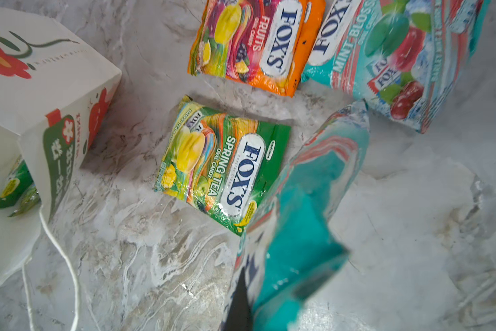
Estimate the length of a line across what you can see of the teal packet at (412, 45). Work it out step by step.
Actual size ≈ 13.9 cm
Opposite edges: (329, 10), (462, 67)
Size in the image = √((462 − 329)² + (67 − 10)²) = 145 px
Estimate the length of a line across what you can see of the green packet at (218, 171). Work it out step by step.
Actual size ≈ 11.9 cm
Opposite edges: (205, 212), (236, 117)
Size in the image = √((236 − 205)² + (212 − 117)²) = 100 px
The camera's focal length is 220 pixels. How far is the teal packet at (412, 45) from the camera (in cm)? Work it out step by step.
Distance from the camera = focal length × actual size / size in the image = 220 × 13.9 / 145 = 21.1 cm
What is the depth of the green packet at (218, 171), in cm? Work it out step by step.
Distance from the camera = focal length × actual size / size in the image = 220 × 11.9 / 100 = 26.2 cm
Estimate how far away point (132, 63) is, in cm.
38.5
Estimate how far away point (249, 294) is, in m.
0.073
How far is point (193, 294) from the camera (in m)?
0.293
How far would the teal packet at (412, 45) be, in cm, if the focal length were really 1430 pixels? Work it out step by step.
Distance from the camera = focal length × actual size / size in the image = 1430 × 13.9 / 145 = 137.1 cm
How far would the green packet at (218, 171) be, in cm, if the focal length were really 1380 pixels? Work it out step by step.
Distance from the camera = focal length × actual size / size in the image = 1380 × 11.9 / 100 = 164.2 cm
